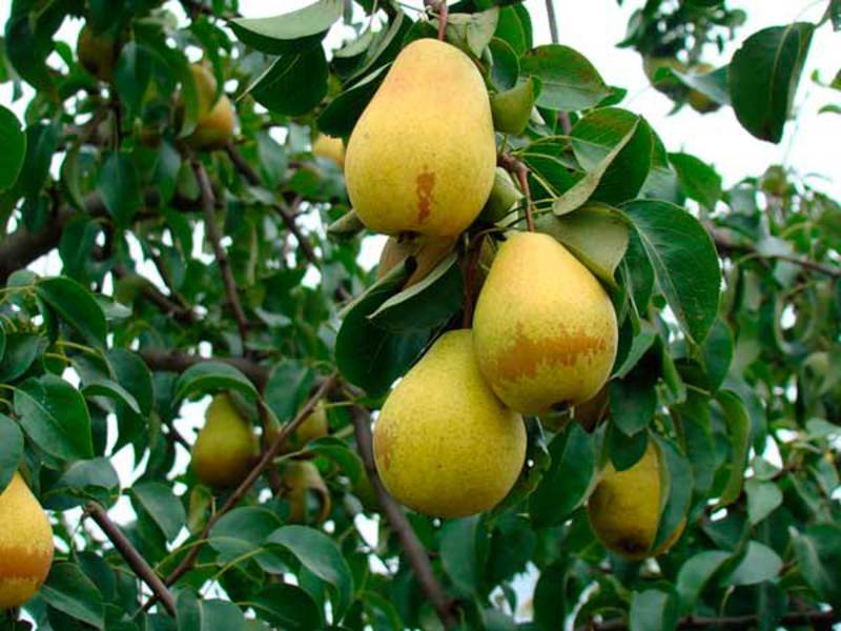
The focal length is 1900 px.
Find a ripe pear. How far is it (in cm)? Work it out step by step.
Pixel: (423, 144)
Edge pixels: (404, 230), (446, 43)
Apparent size = sqrt((446 - 404)**2 + (230 - 43)**2) = 192 px
Real size ~ 9.1 cm
Distance from the camera = focal length * real size / apparent size = 1900 * 9.1 / 192 = 90.1 cm
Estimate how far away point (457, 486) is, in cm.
90.5
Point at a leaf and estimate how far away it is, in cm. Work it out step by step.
Pixel: (680, 262)
Edge pixels: (652, 200), (709, 329)
Apparent size = sqrt((709 - 652)**2 + (329 - 200)**2) = 141 px
Real size ~ 7.2 cm
Distance from the camera = focal length * real size / apparent size = 1900 * 7.2 / 141 = 97.0 cm
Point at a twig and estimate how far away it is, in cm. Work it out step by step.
Pixel: (220, 249)
Edge pixels: (195, 159), (245, 346)
Apparent size = sqrt((245 - 195)**2 + (346 - 159)**2) = 194 px
Real size ~ 16.7 cm
Distance from the camera = focal length * real size / apparent size = 1900 * 16.7 / 194 = 163.6 cm
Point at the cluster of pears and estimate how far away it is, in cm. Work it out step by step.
Pixel: (243, 451)
Edge pixels: (199, 431), (326, 486)
Apparent size = sqrt((326 - 199)**2 + (486 - 431)**2) = 138 px
Real size ~ 11.1 cm
Distance from the camera = focal length * real size / apparent size = 1900 * 11.1 / 138 = 152.8 cm
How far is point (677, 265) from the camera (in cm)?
96.9
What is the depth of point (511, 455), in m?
0.92
